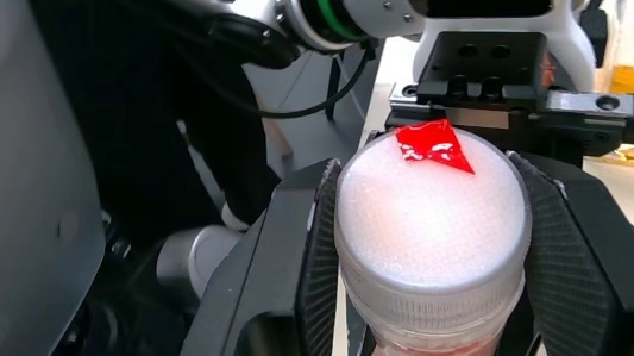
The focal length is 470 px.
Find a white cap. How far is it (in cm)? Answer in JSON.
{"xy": [432, 236], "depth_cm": 8.0}
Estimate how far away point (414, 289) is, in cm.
7.4
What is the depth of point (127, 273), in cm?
38.1
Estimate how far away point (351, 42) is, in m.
0.283
